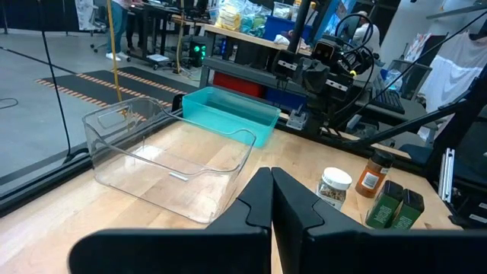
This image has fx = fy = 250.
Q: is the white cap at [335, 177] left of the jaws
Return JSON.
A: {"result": false}
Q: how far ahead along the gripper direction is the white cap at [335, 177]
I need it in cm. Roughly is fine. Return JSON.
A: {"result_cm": 26}
